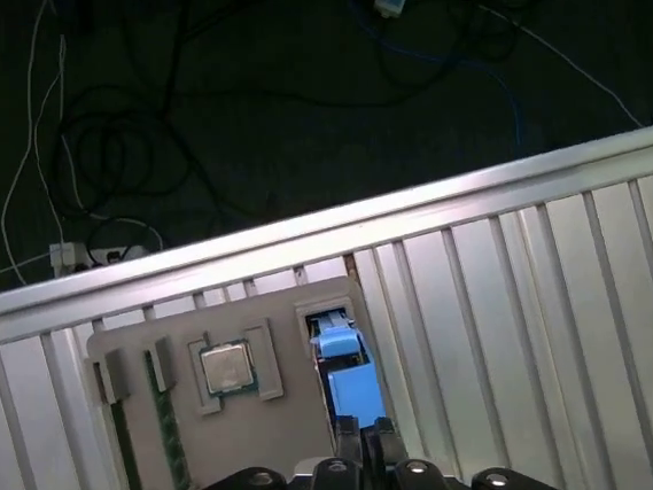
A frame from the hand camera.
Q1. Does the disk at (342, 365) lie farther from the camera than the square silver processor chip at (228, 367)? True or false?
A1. False.

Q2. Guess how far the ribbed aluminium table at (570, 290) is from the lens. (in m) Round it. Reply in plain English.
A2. That's 0.36 metres.

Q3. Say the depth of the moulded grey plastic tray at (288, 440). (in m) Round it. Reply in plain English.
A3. The depth is 0.34 metres.

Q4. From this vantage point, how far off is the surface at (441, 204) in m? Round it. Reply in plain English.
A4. 0.36 metres.

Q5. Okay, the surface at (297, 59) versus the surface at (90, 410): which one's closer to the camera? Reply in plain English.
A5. The surface at (90, 410) is in front.

